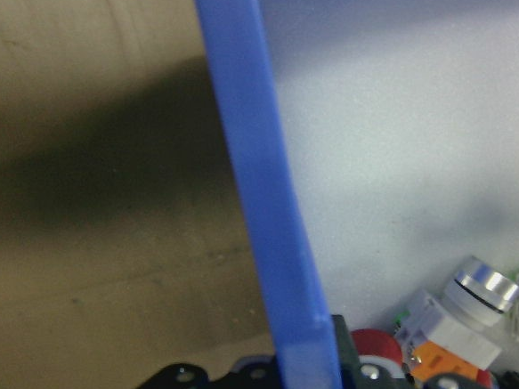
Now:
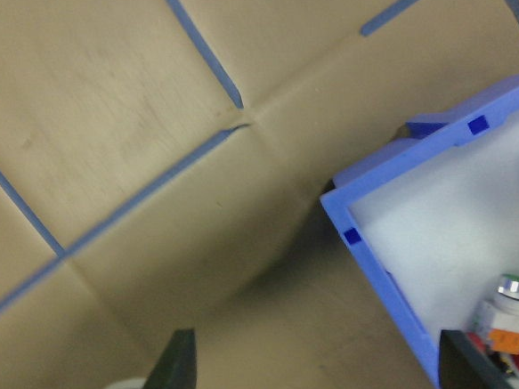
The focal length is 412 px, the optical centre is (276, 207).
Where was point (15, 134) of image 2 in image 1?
out of view
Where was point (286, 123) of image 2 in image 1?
out of view
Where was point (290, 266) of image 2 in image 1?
[76, 151]
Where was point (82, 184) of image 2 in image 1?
out of view
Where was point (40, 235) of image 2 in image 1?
out of view
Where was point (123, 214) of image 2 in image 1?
out of view
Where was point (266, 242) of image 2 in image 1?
[47, 99]
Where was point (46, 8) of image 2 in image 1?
out of view
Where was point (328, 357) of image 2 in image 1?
[95, 300]
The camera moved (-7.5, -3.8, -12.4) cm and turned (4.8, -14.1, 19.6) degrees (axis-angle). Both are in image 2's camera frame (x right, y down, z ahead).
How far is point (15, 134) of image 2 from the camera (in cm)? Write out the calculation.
Match in image 1: out of view, so can't triangulate
Depth by eye ≈ 40.0 cm
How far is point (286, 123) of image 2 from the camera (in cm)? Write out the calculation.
Match in image 1: out of view, so can't triangulate
Depth by eye ≈ 38.1 cm
